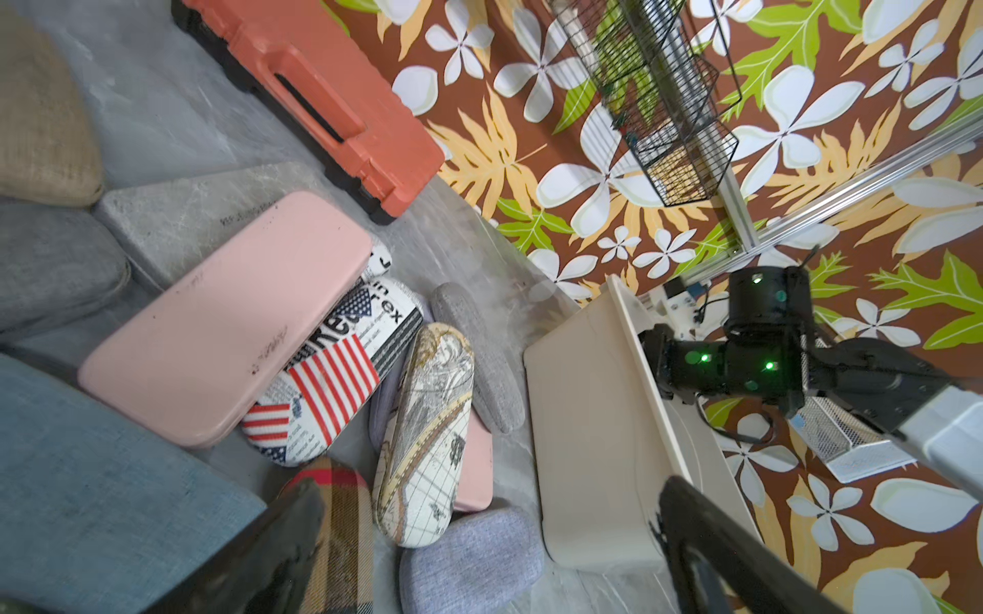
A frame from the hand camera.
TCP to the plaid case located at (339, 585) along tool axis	4.2 cm
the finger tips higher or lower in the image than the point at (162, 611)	higher
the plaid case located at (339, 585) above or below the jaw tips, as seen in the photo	below
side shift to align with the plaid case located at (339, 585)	left 8.3 cm
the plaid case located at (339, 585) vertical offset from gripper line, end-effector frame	down 12.9 cm
